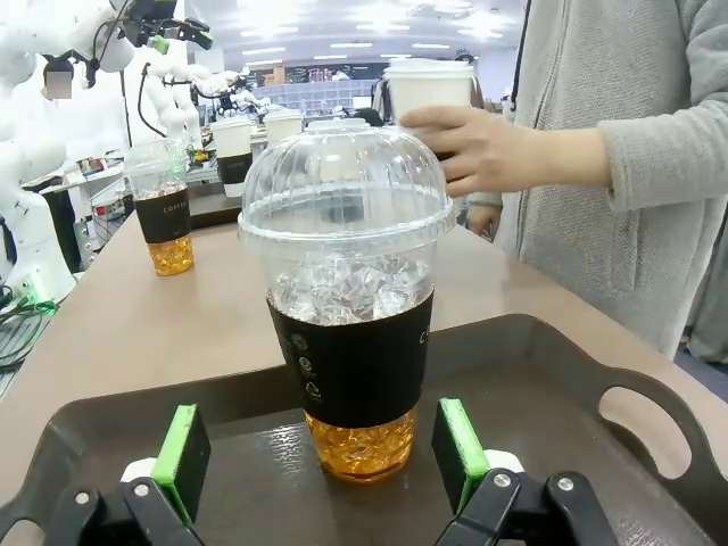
**Question:** the camera and the surface at (91,71) less than 1000 mm apart?
**Answer:** Yep.

**Question:** Give me the range from the camera to the surface at (221,249). (Unit: mm) Digits only.
**Answer:** 585

**Question:** Let me know the depth of the surface at (675,479). (Unit: mm) Digits only.
**Answer:** 174

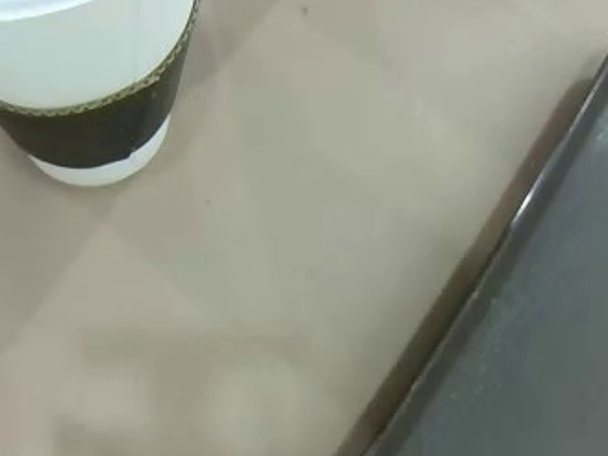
**Question:** the camera and the surface at (392,410) less than 500 mm apart?
**Answer:** Yep.

**Question:** Give me the range from the camera to the surface at (56,104). (Unit: mm) Digits only.
**Answer:** 160

**Question:** Let me know the depth of the surface at (123,399). (Unit: mm) Digits only.
**Answer:** 235

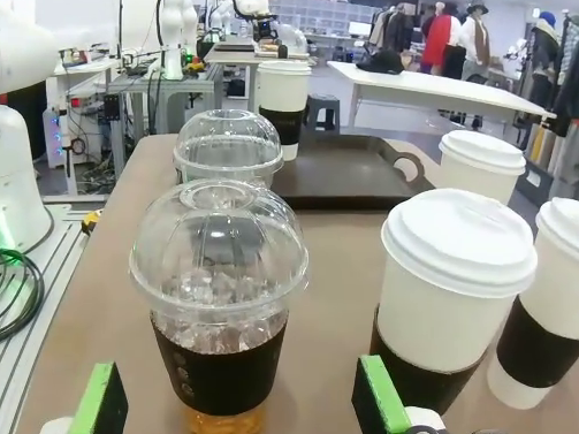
**Question:** the camera and the surface at (296,375) less than 250 mm apart?
**Answer:** Nope.

**Question:** Give me the range from the camera to the surface at (76,273). (Unit: mm) Digits only.
**Answer:** 409

**Question:** Let me know the depth of the surface at (237,91). (Unit: mm) Digits only.
**Answer:** 4326

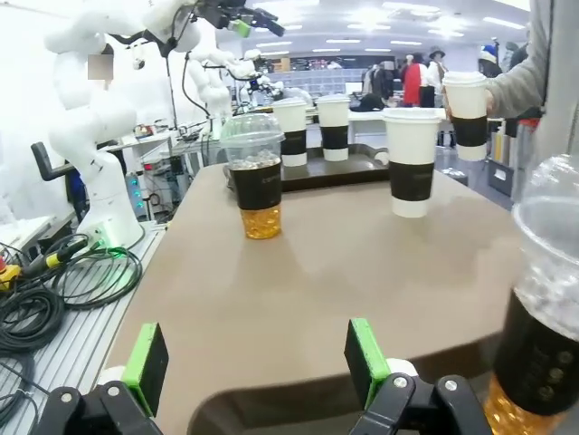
**Question:** the camera and the surface at (202,146) less than 1500 mm apart?
**Answer:** Nope.

**Question:** Give me the range from the camera to the surface at (401,39). (Unit: mm) Digits only.
**Answer:** 5445

**Question:** Let me know the depth of the surface at (83,359). (Unit: mm) Digits only.
**Answer:** 442

